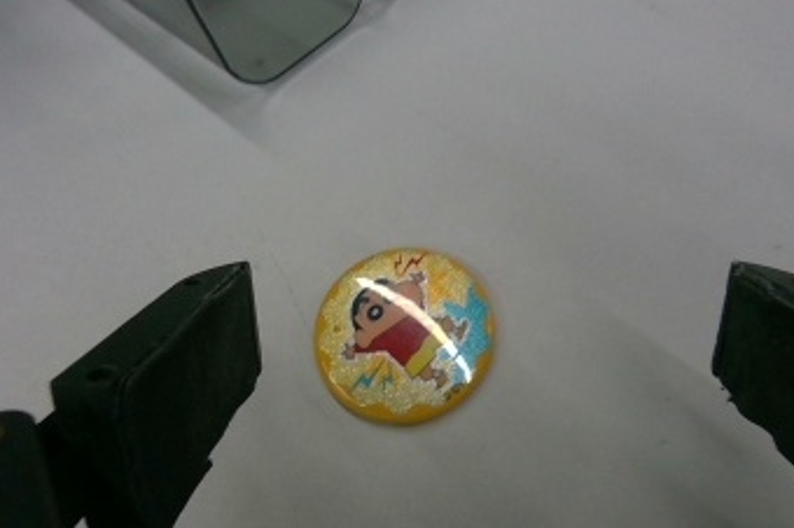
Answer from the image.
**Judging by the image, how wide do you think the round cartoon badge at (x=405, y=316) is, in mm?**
42 mm.

